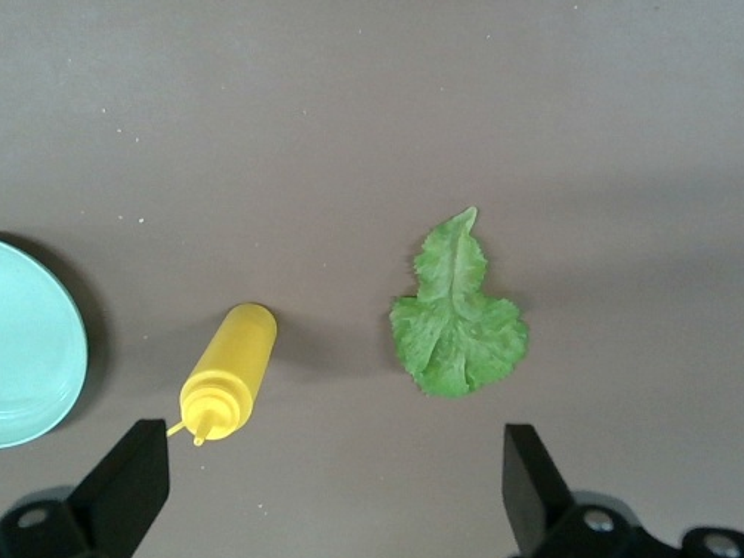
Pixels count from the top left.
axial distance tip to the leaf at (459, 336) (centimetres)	32.8
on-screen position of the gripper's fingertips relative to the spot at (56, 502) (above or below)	above
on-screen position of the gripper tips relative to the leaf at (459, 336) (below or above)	below
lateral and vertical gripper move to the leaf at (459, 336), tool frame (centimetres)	right 8.4 / down 7.4
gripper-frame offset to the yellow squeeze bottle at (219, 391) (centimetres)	left 8.8 / down 6.6 / forward 19.1
